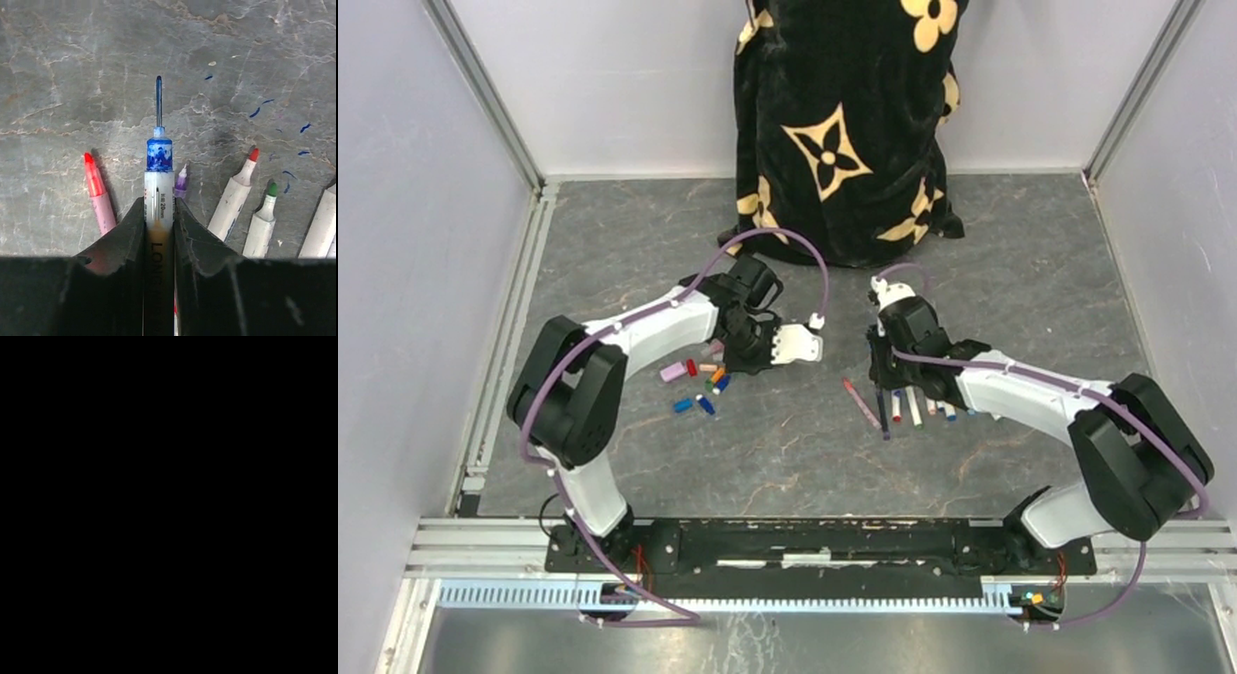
sideways offset of the pink pen at x=98, y=192 from fingertips: 4 cm to the left.
the pink pen at x=98, y=192 camera depth: 18 cm.
distance camera to the white pen at x=159, y=176: 11 cm.
